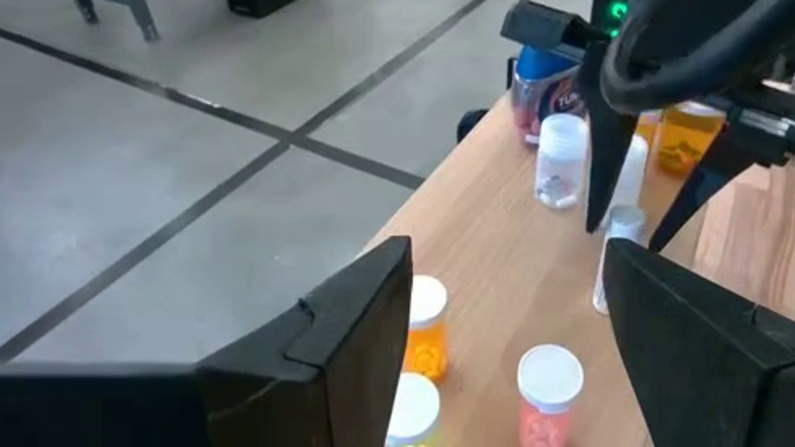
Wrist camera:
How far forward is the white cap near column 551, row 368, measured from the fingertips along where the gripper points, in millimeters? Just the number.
77
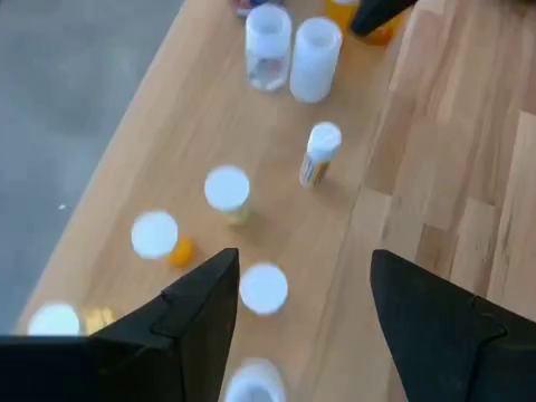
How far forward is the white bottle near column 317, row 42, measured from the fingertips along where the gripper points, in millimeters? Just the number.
176
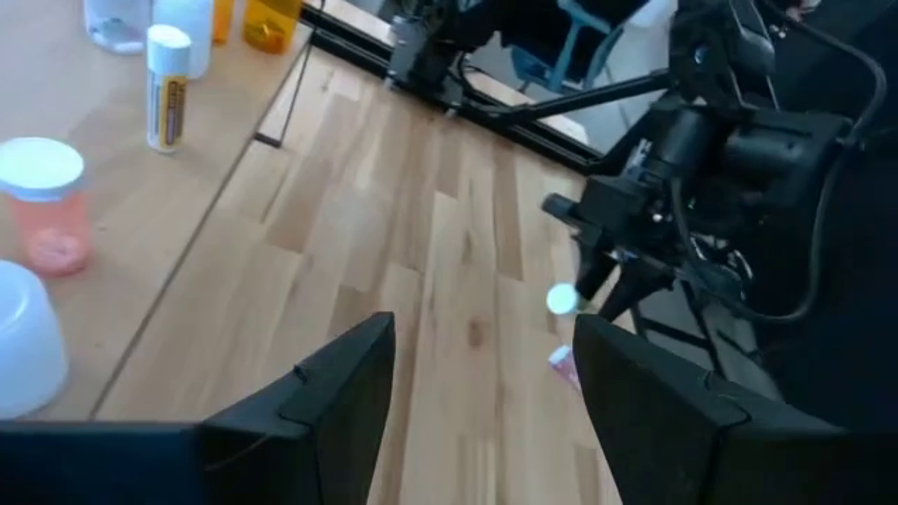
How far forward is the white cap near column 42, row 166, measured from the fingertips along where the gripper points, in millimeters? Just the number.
71
